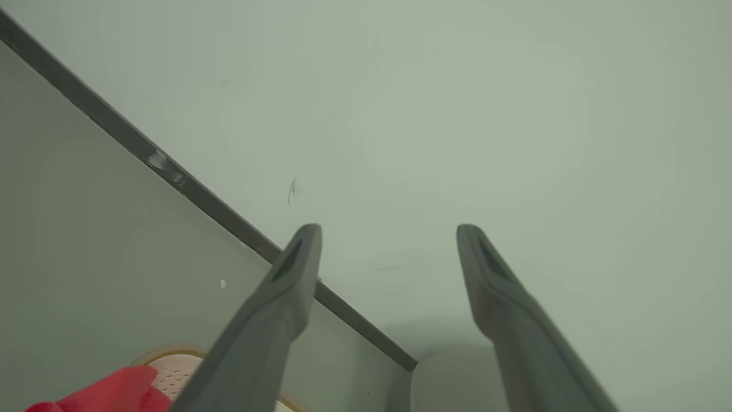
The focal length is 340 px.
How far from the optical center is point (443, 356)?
0.712 m

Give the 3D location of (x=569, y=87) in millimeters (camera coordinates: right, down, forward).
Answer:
(302, -175, 474)

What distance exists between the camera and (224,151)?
61.0 cm

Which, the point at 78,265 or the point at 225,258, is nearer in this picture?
the point at 78,265

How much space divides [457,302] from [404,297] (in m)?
0.117

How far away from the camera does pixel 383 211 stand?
641 millimetres

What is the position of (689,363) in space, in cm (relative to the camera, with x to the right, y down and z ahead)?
(80.1, 39.5, 77.3)

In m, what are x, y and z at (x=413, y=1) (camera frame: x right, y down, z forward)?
(0.064, -0.277, 0.442)

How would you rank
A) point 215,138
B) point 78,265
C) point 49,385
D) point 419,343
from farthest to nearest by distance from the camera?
1. point 419,343
2. point 215,138
3. point 78,265
4. point 49,385

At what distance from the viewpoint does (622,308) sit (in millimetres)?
698

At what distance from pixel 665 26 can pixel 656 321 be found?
636 mm

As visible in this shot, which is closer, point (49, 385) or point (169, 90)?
point (49, 385)

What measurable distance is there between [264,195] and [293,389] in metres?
0.344

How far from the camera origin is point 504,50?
45.9 cm

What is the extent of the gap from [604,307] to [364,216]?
0.556m

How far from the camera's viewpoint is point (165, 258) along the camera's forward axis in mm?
578

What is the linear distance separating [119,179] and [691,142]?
92.9 centimetres

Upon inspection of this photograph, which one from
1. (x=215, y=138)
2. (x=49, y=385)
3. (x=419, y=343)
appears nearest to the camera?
(x=49, y=385)

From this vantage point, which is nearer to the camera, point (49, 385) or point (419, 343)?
point (49, 385)

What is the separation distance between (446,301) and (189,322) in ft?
1.614

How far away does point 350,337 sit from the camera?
80.5 cm

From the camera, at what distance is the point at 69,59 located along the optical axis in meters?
0.547

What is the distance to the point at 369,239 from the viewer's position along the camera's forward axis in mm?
683
